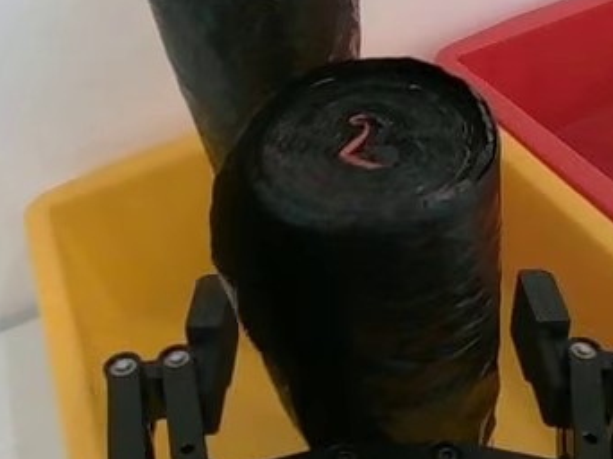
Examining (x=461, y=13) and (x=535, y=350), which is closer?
(x=535, y=350)

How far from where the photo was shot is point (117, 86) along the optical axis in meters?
0.310

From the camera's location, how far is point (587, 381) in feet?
0.467

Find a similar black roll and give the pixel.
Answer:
(251, 17)

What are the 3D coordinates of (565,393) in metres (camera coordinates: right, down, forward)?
(0.054, 0.034, 0.144)

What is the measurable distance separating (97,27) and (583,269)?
213 mm

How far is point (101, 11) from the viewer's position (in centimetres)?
29.0

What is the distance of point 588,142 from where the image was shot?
1.217ft

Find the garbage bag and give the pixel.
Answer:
(364, 239)

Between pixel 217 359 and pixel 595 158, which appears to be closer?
pixel 217 359

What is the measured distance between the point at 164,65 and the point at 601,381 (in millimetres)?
233

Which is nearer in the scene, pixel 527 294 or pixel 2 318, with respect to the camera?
pixel 527 294

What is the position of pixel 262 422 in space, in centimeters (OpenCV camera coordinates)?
(-1.7, 7.6, 28.3)

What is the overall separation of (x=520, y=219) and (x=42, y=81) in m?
0.202

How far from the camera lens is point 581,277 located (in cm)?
24.7

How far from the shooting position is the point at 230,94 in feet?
0.662

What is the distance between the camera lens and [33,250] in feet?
0.943

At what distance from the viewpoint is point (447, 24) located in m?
0.355

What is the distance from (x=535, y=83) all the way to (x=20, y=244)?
26.7cm
